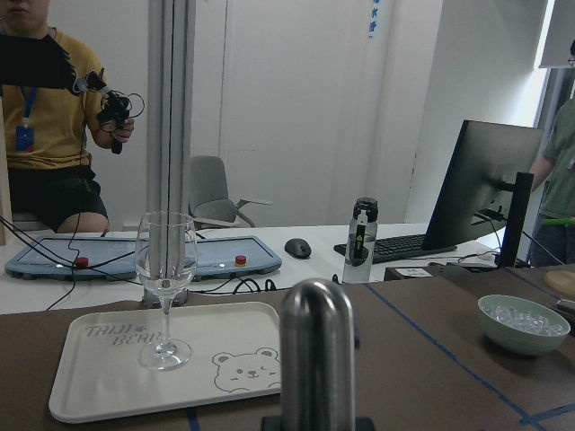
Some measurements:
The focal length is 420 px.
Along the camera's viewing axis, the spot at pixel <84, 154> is 1.68m out.
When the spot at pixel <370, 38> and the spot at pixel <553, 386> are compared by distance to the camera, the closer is the spot at pixel <553, 386>.
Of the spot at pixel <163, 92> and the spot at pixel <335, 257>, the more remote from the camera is the spot at pixel <335, 257>.
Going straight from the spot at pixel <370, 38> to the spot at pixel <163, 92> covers 2.22m.
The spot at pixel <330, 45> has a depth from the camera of 2.77m.
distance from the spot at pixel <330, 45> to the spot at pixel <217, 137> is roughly 0.97m
